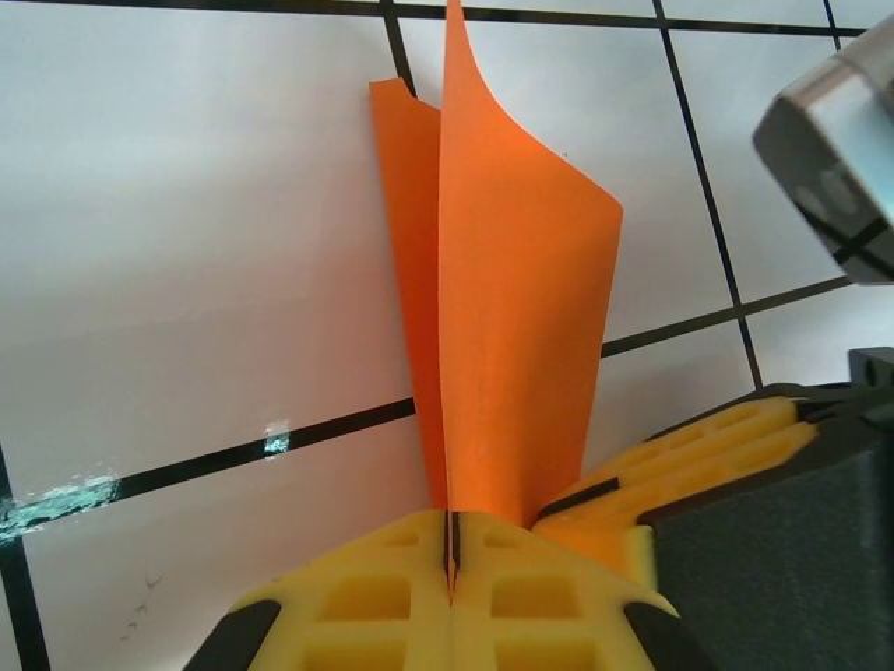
1. Hey, is the narrow orange strip at [528, 229] within 35mm of your fingertips right now? True or false?
False
